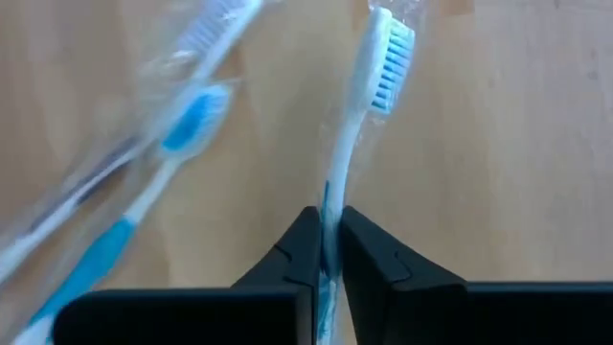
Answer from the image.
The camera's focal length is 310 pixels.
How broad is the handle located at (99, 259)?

Approximately 0.011 meters

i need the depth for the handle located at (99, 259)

Approximately 0.126 meters

